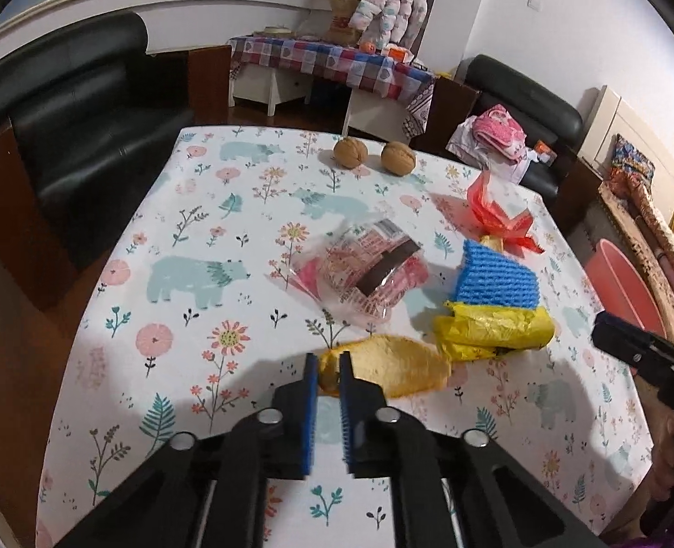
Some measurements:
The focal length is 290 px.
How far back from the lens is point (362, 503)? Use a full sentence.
Seen from the camera, point (362, 503) lies at a depth of 9.8 centimetres.
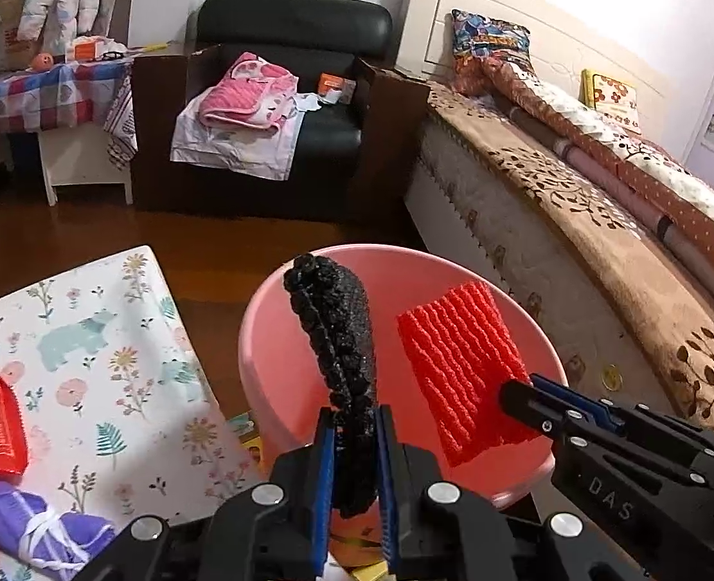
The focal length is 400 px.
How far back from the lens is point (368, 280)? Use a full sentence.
Seen from the camera, point (368, 280) lies at a depth of 33.1 centimetres.
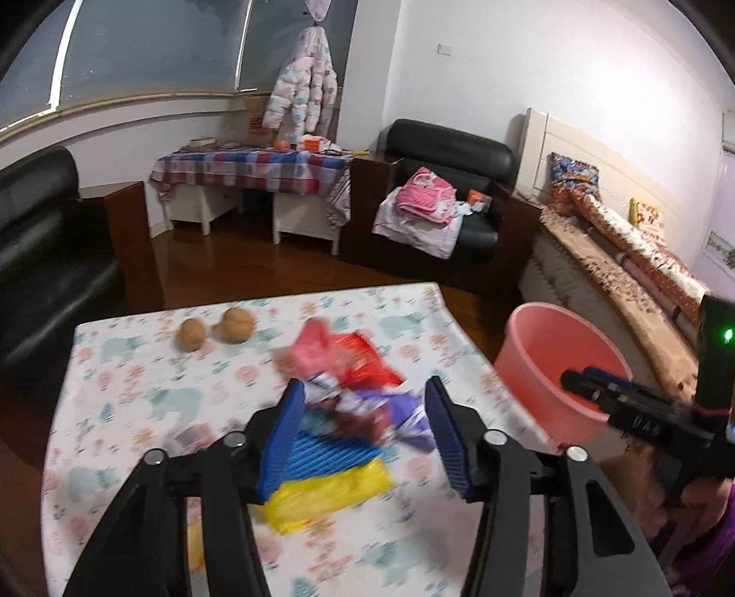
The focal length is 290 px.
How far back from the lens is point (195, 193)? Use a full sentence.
Seen from the camera, point (195, 193) lies at a depth of 144.8 centimetres.
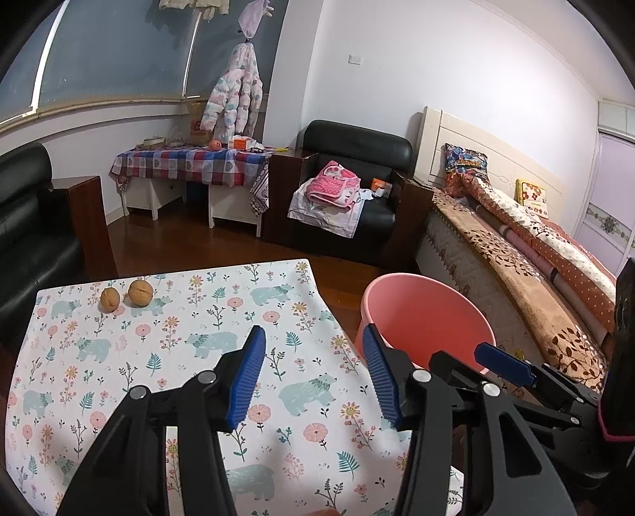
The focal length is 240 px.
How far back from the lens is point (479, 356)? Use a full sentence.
Seen from the camera, point (479, 356) lies at a depth of 15.8 centimetres.
